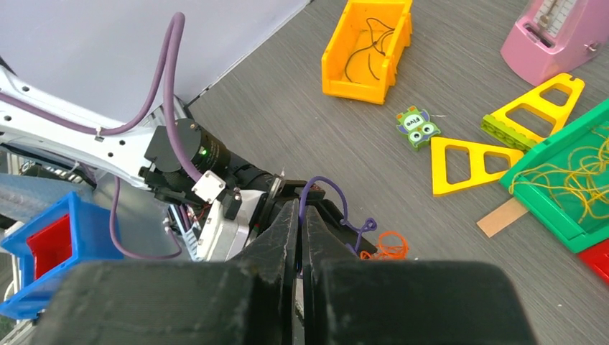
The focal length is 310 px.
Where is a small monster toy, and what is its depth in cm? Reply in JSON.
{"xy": [417, 129], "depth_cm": 50.7}
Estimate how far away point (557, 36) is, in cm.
41.8
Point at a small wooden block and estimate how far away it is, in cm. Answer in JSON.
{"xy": [510, 211], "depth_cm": 42.4}
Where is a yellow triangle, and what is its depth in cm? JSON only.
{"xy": [442, 144], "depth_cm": 48.6}
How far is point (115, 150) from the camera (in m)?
0.34
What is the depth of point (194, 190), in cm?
25.4
